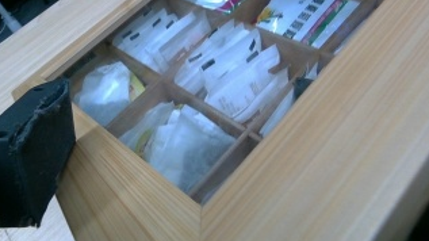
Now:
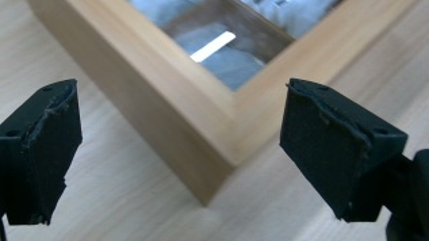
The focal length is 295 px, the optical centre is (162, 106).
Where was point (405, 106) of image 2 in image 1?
out of view
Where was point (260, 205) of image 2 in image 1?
out of view
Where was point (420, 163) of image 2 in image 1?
on the gripper
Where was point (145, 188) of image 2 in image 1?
out of view
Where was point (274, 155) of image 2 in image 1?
out of view
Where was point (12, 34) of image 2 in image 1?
hidden
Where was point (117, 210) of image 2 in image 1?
out of view
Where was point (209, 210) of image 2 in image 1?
out of view
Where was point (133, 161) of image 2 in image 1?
out of view
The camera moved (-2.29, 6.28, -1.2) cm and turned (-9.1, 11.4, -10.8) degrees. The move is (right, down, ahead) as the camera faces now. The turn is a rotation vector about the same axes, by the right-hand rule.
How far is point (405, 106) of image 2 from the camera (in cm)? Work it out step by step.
In image 1: out of view, so can't triangulate
Depth by eye ≈ 21.9 cm
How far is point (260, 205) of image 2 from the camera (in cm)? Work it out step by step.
In image 1: out of view, so can't triangulate
Depth by eye ≈ 18.7 cm
